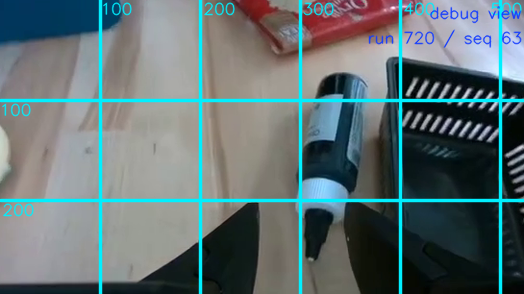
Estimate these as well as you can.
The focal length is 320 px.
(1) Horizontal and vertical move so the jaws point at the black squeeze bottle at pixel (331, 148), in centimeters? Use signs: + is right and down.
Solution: [1.8, -0.5]
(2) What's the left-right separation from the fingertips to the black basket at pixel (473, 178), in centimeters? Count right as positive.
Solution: 12.0
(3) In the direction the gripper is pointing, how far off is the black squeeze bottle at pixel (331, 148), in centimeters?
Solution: 7.0
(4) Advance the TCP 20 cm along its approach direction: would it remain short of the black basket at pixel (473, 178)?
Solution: no
